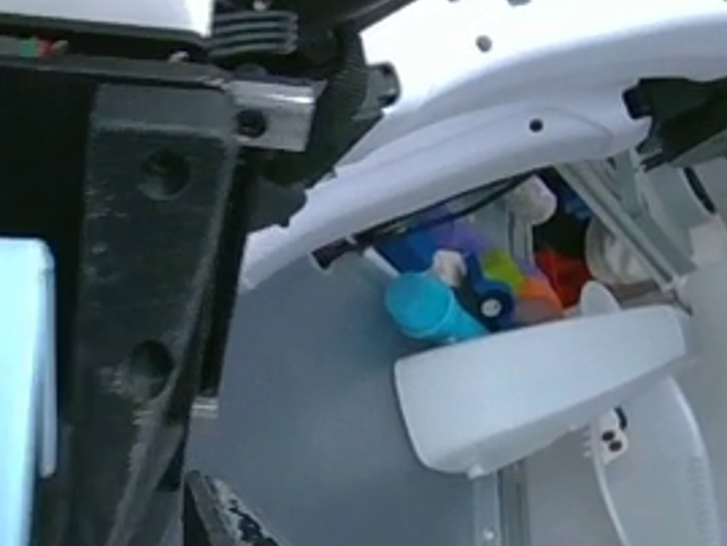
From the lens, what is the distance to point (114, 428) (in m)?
0.185

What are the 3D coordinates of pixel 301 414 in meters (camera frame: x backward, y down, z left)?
(-0.809, 0.098, 0.046)

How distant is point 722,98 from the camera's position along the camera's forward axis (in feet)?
1.583

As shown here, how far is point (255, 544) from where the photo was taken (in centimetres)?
11.2

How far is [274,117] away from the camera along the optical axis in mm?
197

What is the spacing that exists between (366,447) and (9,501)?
0.759 m

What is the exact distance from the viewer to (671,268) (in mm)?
1582

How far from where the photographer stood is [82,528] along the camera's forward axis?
0.183 meters

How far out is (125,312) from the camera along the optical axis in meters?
0.184

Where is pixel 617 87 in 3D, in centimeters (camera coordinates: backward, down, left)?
(-47.7, -7.0, -9.2)

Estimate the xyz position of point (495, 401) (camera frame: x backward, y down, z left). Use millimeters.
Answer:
(-899, 95, -91)

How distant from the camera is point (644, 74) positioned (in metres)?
0.455

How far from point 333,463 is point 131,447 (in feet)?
2.106

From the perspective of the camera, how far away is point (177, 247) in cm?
18.2
